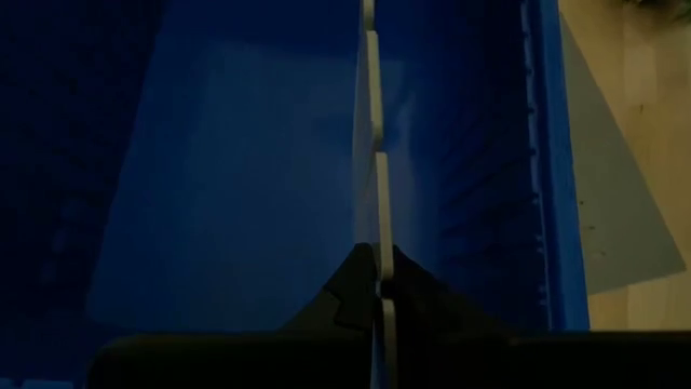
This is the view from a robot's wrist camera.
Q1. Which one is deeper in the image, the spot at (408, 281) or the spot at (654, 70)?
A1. The spot at (654, 70)

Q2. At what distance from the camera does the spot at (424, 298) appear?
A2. 69 mm

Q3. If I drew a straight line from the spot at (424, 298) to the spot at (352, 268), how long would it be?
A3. 21 mm

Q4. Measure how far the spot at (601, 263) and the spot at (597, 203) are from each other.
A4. 69 mm

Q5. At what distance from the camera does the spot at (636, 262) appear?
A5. 389 mm

